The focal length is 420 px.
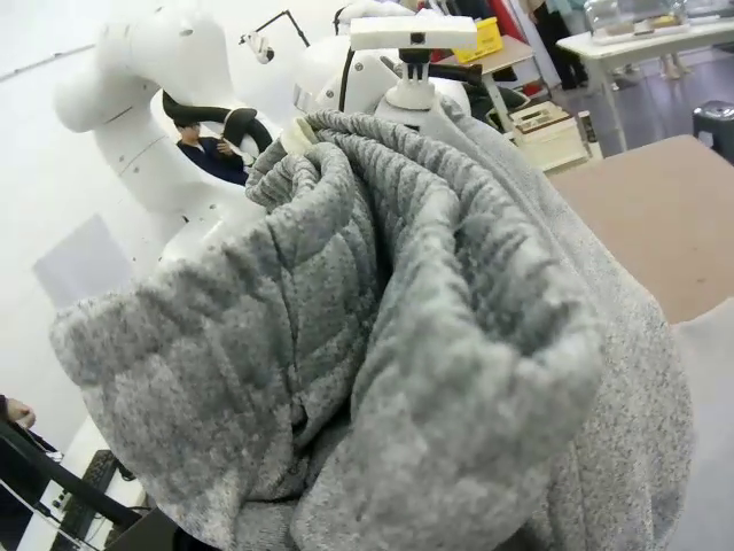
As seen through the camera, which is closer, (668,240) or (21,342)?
(668,240)

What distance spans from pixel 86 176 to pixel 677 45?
11.066ft

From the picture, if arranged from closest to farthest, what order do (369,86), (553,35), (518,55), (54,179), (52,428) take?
(369,86), (52,428), (518,55), (54,179), (553,35)

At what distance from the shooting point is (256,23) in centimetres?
223.8

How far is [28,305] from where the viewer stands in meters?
1.607

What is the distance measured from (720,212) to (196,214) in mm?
828

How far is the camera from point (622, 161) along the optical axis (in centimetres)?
61.1

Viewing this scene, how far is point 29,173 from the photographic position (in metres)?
1.853

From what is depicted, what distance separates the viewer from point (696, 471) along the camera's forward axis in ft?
0.746

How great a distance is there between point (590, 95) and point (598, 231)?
3.491 meters

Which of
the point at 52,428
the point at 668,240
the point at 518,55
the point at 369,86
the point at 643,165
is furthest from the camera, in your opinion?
the point at 518,55

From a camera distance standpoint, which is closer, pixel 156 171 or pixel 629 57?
pixel 156 171

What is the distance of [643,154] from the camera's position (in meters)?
0.591

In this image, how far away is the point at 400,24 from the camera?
8.52 inches

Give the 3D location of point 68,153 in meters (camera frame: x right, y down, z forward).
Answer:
(-2.026, -0.901, 2.186)

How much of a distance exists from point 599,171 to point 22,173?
279.7cm

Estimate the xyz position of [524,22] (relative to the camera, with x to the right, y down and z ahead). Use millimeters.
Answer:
(1482, -2493, 3166)

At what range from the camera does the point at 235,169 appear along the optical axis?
2662 mm

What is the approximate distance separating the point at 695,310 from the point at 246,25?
286.0 centimetres

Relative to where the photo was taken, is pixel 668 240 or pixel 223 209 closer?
pixel 668 240

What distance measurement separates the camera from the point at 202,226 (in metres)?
0.643

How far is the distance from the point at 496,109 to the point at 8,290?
2.647 metres

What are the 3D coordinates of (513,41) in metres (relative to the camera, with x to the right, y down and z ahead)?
(0.907, -1.523, 2.164)
